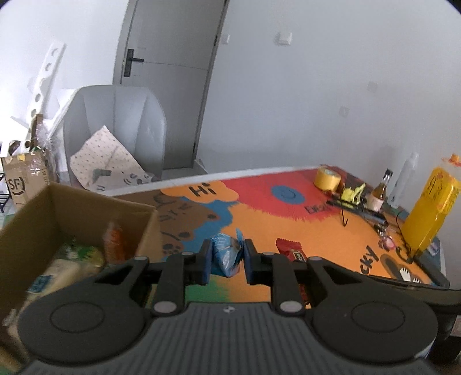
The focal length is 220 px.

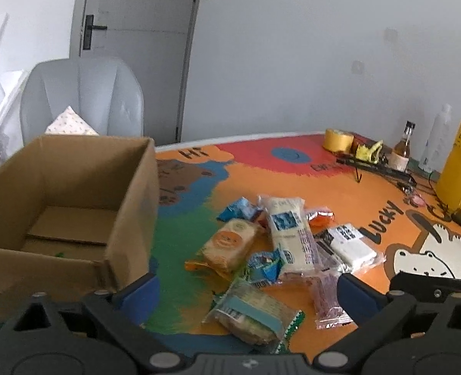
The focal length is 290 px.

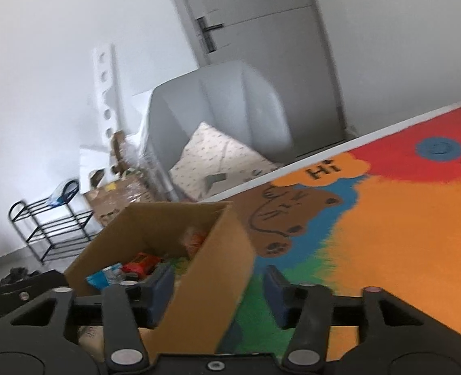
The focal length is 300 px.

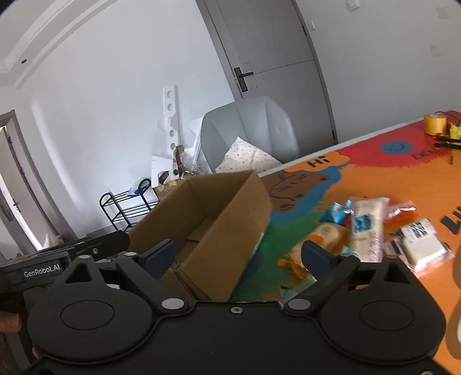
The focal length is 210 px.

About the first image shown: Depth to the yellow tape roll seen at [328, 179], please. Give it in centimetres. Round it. 60 cm
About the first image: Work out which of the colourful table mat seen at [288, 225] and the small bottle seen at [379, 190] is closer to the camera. the colourful table mat
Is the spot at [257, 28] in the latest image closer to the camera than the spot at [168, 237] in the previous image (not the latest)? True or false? false
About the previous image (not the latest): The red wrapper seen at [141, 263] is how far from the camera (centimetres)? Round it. 34 cm
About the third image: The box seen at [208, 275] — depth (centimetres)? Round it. 25 cm
